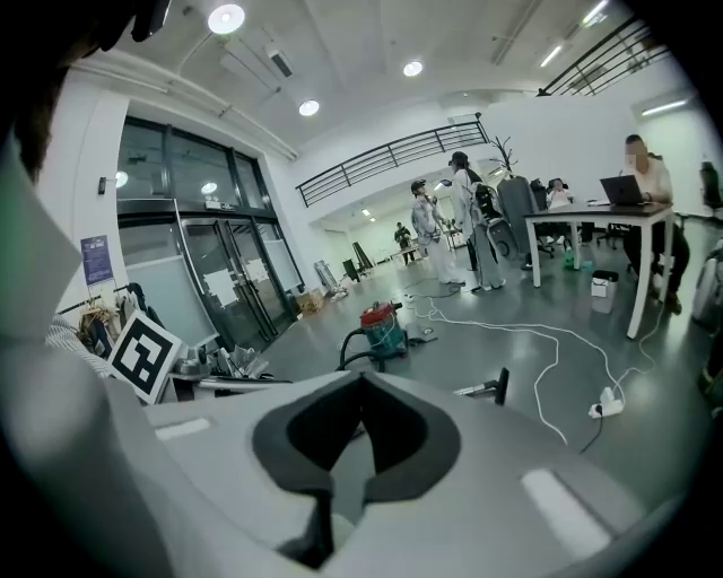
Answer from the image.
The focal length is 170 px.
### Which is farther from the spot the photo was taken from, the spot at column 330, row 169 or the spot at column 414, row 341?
The spot at column 330, row 169 is more distant.

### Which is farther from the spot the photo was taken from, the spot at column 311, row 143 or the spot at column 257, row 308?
The spot at column 311, row 143 is more distant.

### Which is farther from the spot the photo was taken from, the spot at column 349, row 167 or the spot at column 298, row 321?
The spot at column 349, row 167 is more distant.

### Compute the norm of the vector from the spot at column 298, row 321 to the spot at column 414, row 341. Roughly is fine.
About 3.0 m.

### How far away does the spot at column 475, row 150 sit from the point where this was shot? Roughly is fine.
3.8 m from the camera.

